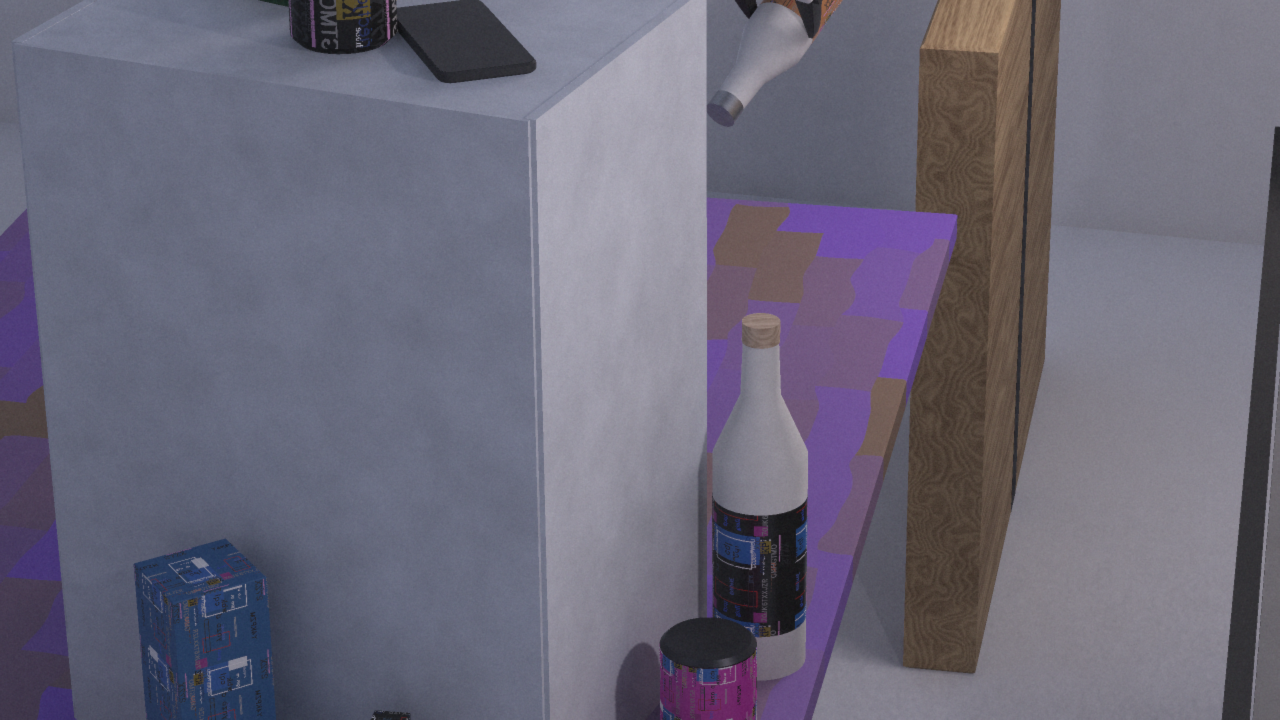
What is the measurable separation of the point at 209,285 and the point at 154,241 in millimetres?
52

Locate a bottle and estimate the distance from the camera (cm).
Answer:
(764, 54), 307.8 cm

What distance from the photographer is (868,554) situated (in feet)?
14.056

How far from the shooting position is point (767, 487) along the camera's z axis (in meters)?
2.648

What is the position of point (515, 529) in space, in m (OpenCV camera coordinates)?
(-0.089, 0.122, 2.424)

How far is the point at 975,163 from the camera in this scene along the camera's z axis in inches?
147.09

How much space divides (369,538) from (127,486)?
8.14 inches

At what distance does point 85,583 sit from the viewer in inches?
102.87

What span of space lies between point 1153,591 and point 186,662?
1984 mm

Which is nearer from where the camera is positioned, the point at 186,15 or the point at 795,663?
the point at 186,15

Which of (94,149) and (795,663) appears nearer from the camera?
(94,149)

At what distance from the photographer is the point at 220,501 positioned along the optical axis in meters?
2.525

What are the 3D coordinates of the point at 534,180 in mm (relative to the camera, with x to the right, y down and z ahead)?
(-72, -123, 2305)

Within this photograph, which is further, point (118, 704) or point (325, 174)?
point (118, 704)

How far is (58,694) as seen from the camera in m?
2.712

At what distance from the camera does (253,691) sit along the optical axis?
2500mm

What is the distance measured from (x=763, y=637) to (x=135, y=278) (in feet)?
1.948

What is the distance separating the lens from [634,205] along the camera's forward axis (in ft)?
8.111
